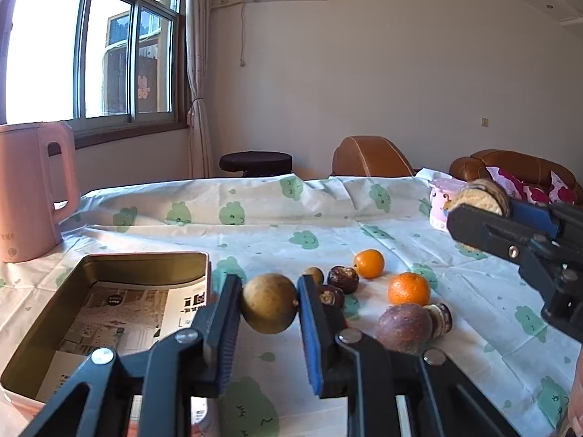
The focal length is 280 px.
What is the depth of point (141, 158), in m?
1.729
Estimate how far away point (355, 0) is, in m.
2.000
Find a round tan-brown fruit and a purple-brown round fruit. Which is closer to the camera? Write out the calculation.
Round tan-brown fruit: at (269, 302), depth: about 10.0 cm
Purple-brown round fruit: at (404, 328), depth: about 18.3 cm
Comparison: 10.0 < 18.3
Answer: round tan-brown fruit
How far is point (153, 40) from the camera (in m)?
1.839
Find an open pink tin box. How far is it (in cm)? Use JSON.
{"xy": [48, 357], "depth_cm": 16.1}
